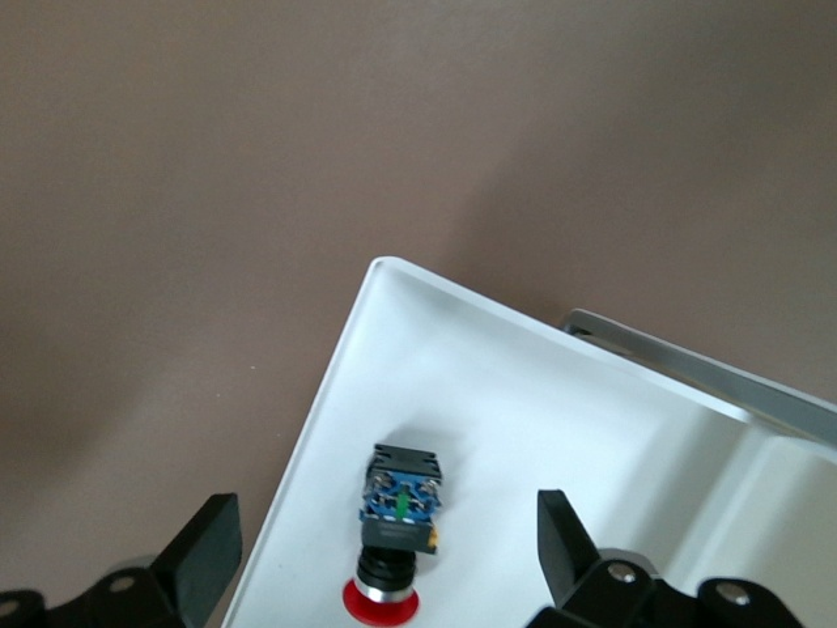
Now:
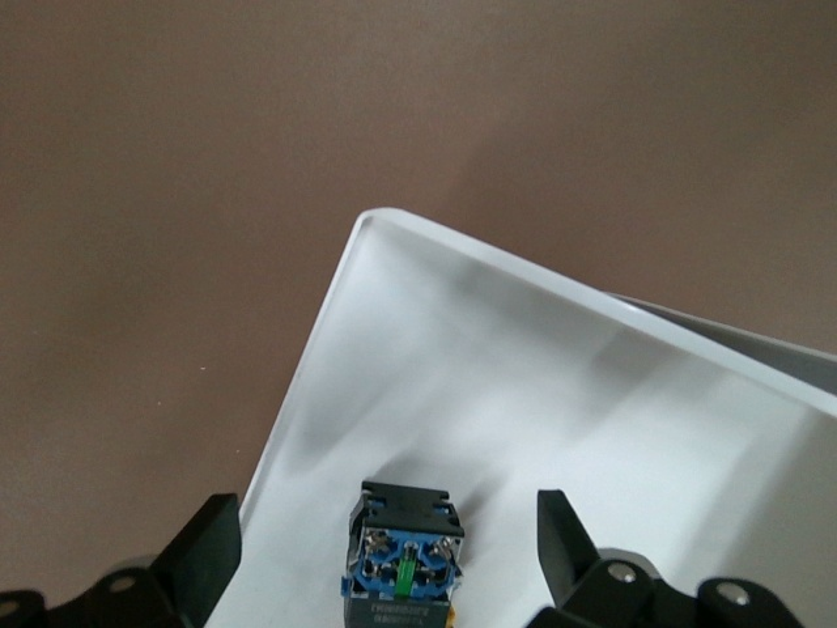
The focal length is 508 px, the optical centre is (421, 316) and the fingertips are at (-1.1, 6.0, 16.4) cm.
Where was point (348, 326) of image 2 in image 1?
[365, 339]
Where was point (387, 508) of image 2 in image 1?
[391, 459]
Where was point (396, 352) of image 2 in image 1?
[403, 358]
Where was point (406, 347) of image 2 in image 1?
[410, 354]
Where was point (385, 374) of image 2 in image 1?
[393, 373]
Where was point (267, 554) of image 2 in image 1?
[306, 495]
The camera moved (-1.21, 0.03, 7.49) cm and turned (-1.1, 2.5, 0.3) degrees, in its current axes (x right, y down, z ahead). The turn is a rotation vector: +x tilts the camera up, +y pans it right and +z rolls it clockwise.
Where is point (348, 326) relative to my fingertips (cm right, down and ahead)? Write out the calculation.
Match in image 1: (365, 339)
Lens distortion: small
Corrected for the turn = (365, 339) rotated by (1.1, -2.5, -0.3) degrees = (343, 330)
Parallax in x = 343 - 348 = -5 px, too small to triangulate
Estimated depth ≈ 16.7 cm
Right of the camera = (x - centre x) × depth / focal length = (348 - 421) × 16.7 / 508 = -2.4 cm
Down from the camera = (y - centre y) × depth / focal length = (326 - 316) × 16.7 / 508 = 0.3 cm
Offset = (right, down, depth) - fingertips = (-2.4, 0.3, 16.7) - (-1.1, 6.0, 16.4) = (-1.3, -5.7, 0.3) cm
Is that point where the fingertips would close? no
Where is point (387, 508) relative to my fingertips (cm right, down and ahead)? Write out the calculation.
Match in image 1: (391, 459)
Lens distortion: small
Corrected for the turn = (391, 459) rotated by (1.1, -2.5, -0.3) degrees = (370, 449)
Parallax in y = 449 - 508 = -59 px
Pixels from centre = 449 - 316 = 133 px
Depth = (focal length × move down - pixels from centre × move ahead) / parallax = (508 × 0.03 - 133 × 7.49) / (-59) = (15.24 - 996.17) / (-59) = -980.93 / (-59) = 16.6 cm
Right of the camera = (x - centre x) × depth / focal length = (387 - 421) × 16.6 / 508 = -1.1 cm
Down from the camera = (y - centre y) × depth / focal length = (508 - 316) × 16.6 / 508 = 6.3 cm
Offset = (right, down, depth) - fingertips = (-1.1, 6.3, 16.6) - (-1.1, 6.0, 16.4) = (0.0, 0.3, 0.2) cm
Is that point where the fingertips would close? yes
